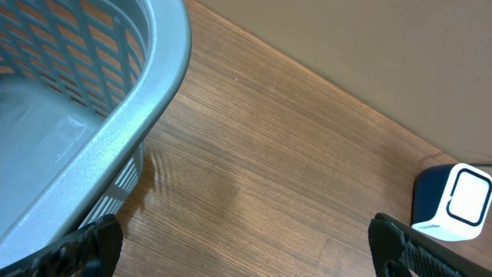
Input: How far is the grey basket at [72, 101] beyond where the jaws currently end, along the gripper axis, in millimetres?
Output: 256 millimetres ahead.
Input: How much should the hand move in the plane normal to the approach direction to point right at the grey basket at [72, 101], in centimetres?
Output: The gripper should go 23.9 centimetres left and 3.0 centimetres down.
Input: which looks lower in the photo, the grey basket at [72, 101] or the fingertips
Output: The fingertips are lower in the photo.
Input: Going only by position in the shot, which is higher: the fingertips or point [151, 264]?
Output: In the shot, the fingertips appear higher than point [151, 264].
